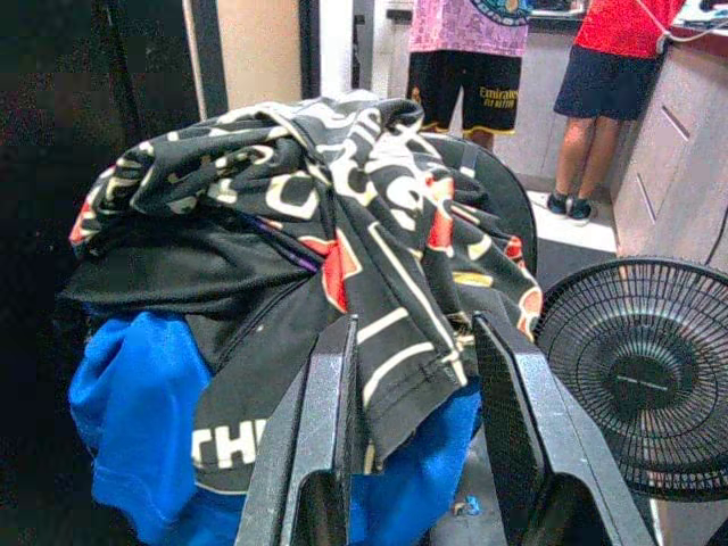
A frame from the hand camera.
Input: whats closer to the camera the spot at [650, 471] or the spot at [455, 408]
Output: That's the spot at [455, 408].
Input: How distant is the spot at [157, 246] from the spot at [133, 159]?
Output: Roughly 5.3 cm.
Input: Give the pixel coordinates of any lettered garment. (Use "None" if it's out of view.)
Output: [398, 342]
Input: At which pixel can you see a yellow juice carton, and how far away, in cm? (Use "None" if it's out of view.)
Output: None
